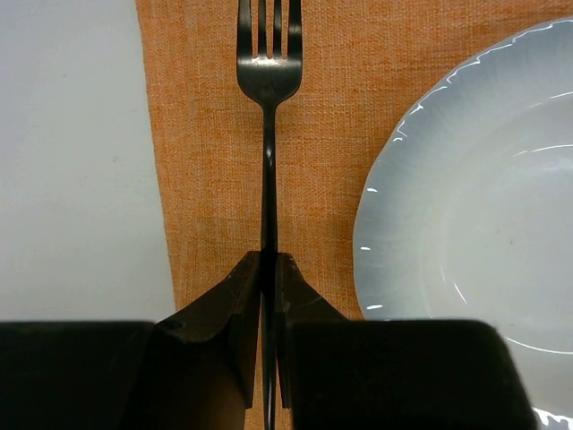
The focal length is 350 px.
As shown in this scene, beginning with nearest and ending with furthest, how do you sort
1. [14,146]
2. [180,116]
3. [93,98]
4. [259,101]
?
[259,101]
[180,116]
[93,98]
[14,146]

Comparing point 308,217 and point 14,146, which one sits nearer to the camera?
point 308,217

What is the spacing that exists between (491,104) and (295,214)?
107 mm

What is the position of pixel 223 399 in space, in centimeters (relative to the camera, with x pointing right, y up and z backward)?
(-1.2, -3.3, -6.4)

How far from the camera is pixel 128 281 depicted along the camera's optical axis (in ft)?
0.805

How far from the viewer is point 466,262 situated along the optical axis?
0.539 feet

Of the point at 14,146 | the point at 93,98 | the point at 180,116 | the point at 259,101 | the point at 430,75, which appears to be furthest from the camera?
the point at 14,146

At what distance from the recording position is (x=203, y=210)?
20.8 cm

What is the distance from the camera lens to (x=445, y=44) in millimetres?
171

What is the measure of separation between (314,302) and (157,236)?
0.175 m

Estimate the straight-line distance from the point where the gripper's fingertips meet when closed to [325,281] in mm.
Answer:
57

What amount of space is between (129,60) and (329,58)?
13.9cm

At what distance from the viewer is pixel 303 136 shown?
0.637ft

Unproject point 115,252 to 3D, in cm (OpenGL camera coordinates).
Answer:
(-12.4, -2.3, -24.8)

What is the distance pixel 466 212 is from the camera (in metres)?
0.161

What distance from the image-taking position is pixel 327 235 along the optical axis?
0.638 ft

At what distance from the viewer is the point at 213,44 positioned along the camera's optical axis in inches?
7.92

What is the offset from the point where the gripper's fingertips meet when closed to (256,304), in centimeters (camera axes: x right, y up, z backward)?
(-0.5, -1.1, 3.5)

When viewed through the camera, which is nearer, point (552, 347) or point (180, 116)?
point (552, 347)

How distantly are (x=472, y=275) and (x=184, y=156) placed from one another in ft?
0.562

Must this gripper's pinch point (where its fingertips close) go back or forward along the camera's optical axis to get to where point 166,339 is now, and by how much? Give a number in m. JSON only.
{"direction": "back", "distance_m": 0.109}

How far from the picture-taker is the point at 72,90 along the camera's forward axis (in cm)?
25.1

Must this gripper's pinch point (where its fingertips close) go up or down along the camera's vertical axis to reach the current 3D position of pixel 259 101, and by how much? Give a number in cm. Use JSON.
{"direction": "up", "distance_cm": 6.5}

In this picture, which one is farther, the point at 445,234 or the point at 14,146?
the point at 14,146

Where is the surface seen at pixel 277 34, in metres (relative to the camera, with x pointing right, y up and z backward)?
(-0.004, 0.074, -0.138)

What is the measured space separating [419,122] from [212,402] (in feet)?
0.432

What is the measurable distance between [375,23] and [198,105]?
0.354 feet
